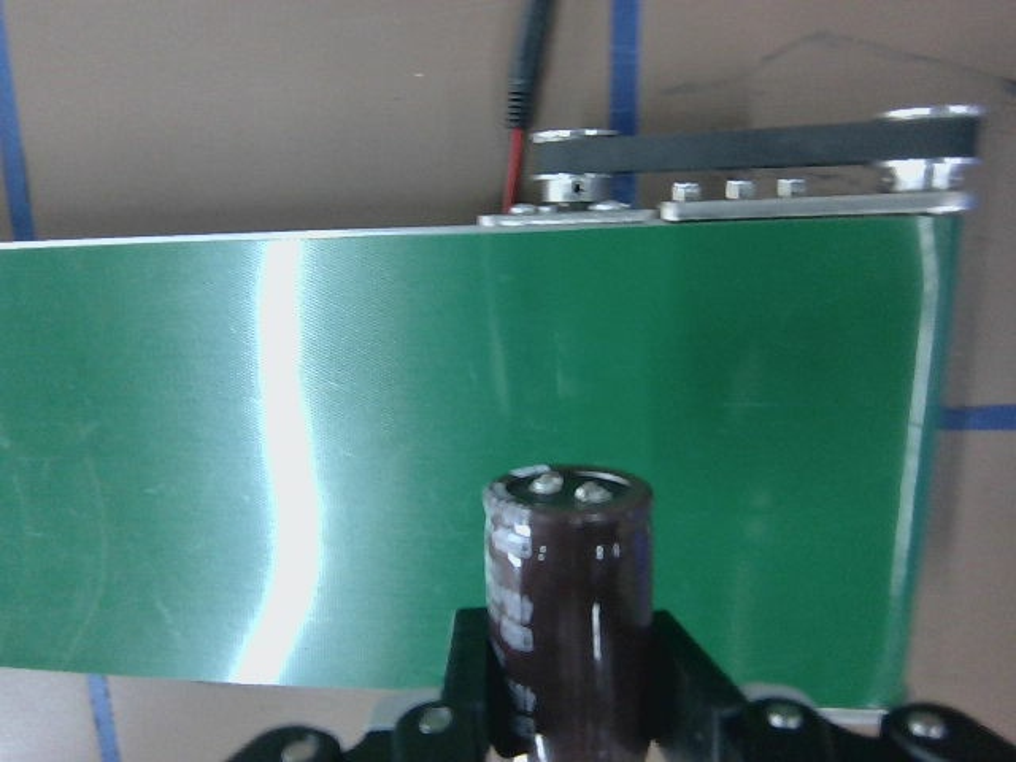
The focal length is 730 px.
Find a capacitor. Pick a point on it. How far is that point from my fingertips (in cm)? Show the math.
Where the fingertips would meet: at (567, 652), depth ≈ 16.0 cm
Capacitor: at (569, 548), depth ≈ 12.7 cm
Forward = object depth - fingertip depth = 12.7 - 16.0 = -3.3 cm
Right of the fingertips ≈ -0.2 cm
Down from the fingertips ≈ -3.0 cm
Distance = sqrt(forward^2 + right^2 + down^2) = sqrt((-3.3)^2 + (-0.2)^2 + (-3.0)^2) = 4.5 cm
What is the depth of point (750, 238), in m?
0.203
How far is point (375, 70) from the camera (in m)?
0.268
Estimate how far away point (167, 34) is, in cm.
27.4
